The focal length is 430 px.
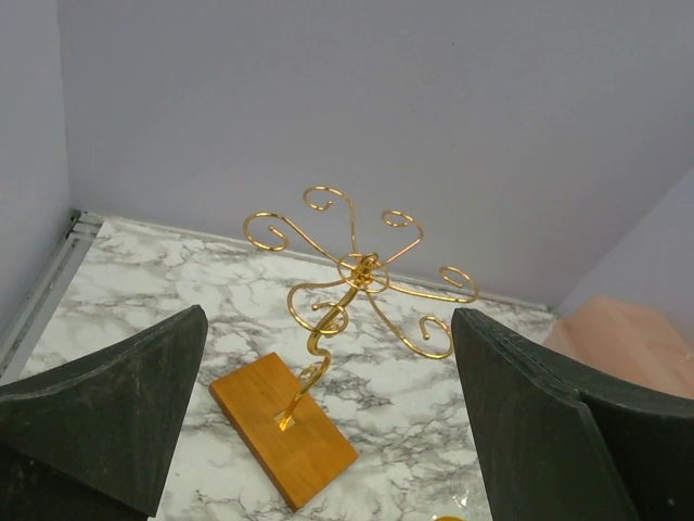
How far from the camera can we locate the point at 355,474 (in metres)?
0.62

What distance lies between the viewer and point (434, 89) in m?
0.73

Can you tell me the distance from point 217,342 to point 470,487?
46.7 cm

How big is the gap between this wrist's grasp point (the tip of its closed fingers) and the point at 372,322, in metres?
0.72

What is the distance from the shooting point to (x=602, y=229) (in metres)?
1.00

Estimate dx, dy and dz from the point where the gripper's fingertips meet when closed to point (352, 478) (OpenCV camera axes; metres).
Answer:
(0.011, 0.289, 0.463)

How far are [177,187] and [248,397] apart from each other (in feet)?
1.42

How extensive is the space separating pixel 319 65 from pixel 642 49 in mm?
552

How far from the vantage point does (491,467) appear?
11.1 centimetres

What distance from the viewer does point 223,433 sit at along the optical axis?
1.936ft

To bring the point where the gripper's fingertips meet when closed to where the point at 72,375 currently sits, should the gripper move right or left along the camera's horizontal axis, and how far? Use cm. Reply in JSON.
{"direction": "left", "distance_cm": 5.2}

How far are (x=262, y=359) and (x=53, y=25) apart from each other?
1.879 feet

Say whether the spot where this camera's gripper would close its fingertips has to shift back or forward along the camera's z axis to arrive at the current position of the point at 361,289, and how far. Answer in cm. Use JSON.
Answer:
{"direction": "forward", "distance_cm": 29.3}

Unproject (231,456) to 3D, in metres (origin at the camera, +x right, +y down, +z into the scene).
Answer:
(-0.160, 0.258, 0.572)

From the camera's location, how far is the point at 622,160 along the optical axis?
0.87 metres

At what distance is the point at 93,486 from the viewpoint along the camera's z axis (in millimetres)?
83

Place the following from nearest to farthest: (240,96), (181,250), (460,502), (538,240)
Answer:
(460,502), (240,96), (181,250), (538,240)

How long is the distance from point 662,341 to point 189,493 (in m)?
0.85

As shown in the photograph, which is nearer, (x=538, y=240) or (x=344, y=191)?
(x=344, y=191)

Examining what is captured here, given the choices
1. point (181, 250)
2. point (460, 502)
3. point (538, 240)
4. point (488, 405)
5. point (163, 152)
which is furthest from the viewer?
point (538, 240)

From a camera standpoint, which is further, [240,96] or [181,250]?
[181,250]

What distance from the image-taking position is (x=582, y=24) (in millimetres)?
679

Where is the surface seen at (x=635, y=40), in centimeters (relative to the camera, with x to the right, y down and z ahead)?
(48.1, -37.8, 70.6)

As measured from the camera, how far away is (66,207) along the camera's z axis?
786 mm

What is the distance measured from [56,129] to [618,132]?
1.01 m

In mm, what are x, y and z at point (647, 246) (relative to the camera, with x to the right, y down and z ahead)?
(687, -43, 969)

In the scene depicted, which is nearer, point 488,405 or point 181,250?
point 488,405
